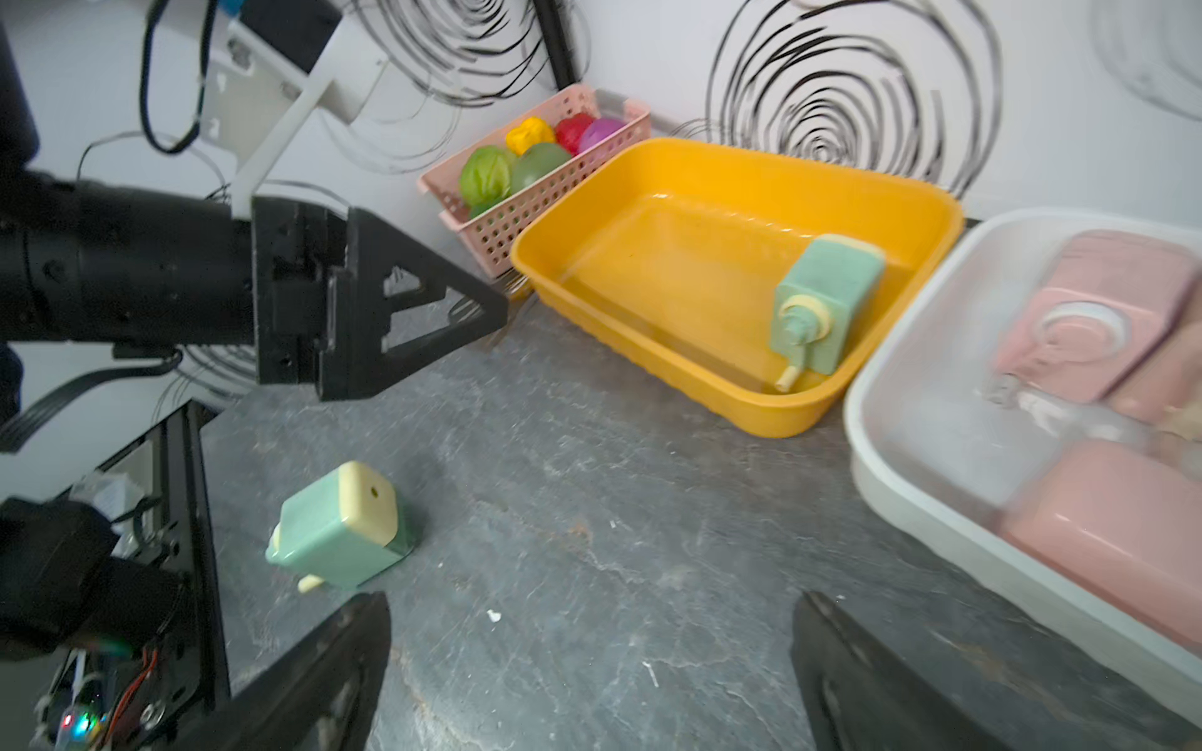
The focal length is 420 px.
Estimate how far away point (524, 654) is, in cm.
28.5
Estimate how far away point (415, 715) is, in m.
0.281
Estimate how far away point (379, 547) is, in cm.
32.5
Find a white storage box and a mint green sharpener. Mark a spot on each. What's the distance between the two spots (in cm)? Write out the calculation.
White storage box: pixel (945, 452), depth ≈ 28.1 cm
Mint green sharpener: pixel (340, 536), depth ≈ 29.9 cm
Offset across the image ≈ 42.1 cm
Depth offset = 29.9 - 28.1 = 1.8 cm
Distance = sqrt(offset across the image^2 + depth offset^2) = sqrt(42.1^2 + 1.8^2) = 42.1 cm
